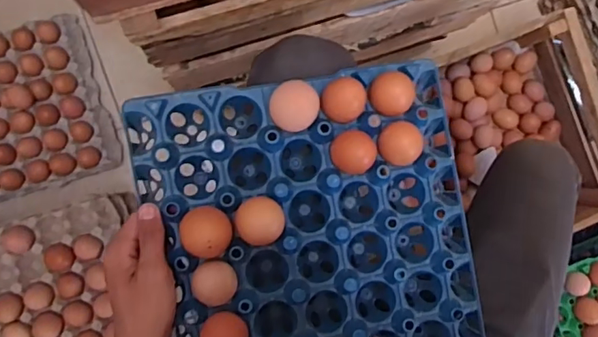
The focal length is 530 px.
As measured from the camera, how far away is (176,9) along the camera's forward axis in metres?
0.473

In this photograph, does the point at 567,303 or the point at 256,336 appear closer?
the point at 256,336

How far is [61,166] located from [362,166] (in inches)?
29.62

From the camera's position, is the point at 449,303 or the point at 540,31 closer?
the point at 449,303

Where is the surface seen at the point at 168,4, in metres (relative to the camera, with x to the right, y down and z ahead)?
(-0.110, -0.139, 0.461)

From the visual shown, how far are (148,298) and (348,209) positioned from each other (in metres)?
0.199

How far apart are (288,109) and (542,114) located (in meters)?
0.827

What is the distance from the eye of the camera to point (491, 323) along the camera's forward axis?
1.815ft

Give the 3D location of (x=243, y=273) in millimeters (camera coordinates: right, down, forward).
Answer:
(-49, 93, 464)

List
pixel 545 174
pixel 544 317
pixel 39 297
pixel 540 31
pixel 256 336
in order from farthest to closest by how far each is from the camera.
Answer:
pixel 540 31 > pixel 39 297 > pixel 545 174 > pixel 544 317 > pixel 256 336

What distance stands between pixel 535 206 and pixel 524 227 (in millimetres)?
35

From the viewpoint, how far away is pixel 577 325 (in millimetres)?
897

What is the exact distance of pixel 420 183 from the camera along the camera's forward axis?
1.608ft

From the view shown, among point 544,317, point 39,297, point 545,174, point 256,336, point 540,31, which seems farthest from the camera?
point 540,31

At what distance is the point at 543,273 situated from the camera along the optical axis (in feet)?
1.847

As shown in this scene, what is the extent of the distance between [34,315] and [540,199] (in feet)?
2.505

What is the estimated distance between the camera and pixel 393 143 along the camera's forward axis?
1.534 ft

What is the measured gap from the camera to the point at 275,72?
1.757 ft

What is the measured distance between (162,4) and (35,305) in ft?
1.978

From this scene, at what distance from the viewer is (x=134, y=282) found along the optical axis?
427 mm

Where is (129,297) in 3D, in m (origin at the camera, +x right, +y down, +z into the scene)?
(-0.135, 0.103, 0.424)

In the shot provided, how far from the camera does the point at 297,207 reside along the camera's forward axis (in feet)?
1.658

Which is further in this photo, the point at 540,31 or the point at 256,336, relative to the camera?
the point at 540,31
